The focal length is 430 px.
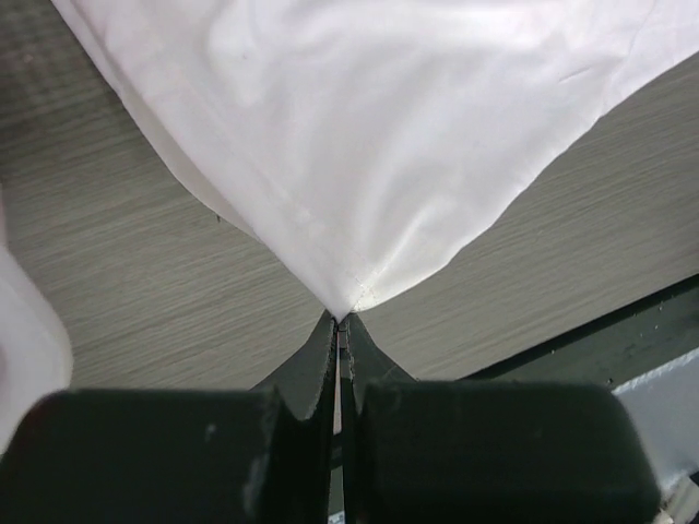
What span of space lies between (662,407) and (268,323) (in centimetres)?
53.8

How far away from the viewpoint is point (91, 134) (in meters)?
0.18

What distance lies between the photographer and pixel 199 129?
0.18 meters

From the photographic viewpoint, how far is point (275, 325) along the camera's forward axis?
0.862 ft

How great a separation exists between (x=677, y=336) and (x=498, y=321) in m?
0.26

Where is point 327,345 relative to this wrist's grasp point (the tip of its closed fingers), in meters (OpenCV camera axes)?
(-0.002, 0.002, -0.043)

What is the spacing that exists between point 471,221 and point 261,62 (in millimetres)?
149

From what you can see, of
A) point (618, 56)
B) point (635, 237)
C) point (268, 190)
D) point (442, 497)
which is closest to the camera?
point (442, 497)

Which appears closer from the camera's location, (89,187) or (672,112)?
(89,187)

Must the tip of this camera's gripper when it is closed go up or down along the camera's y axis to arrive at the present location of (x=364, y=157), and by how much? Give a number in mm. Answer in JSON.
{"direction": "up", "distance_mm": 72}

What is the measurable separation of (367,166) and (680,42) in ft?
0.67

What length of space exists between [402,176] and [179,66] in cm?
11.6

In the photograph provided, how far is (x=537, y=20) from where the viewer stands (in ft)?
0.69

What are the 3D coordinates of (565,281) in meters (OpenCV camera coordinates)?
(0.170, 0.013, 0.337)

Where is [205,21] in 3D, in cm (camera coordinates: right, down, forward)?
(-5.7, -9.5, 16.6)

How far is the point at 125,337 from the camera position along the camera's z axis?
9.14 inches

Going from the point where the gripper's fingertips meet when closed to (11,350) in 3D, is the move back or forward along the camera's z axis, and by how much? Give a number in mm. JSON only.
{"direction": "back", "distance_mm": 48}

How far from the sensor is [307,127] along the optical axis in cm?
20.1

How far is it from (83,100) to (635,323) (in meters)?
0.46

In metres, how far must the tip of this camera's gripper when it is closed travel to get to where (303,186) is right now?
0.09

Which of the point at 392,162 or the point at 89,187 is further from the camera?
the point at 392,162

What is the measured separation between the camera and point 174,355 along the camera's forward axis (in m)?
0.25

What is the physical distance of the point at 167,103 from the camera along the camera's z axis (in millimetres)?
177

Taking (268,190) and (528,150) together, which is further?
(528,150)

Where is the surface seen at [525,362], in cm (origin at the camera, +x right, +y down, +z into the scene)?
(15.6, 8.8, 38.0)

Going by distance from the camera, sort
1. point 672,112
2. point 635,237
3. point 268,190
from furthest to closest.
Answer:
point 635,237, point 672,112, point 268,190

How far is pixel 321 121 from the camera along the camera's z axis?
0.20m
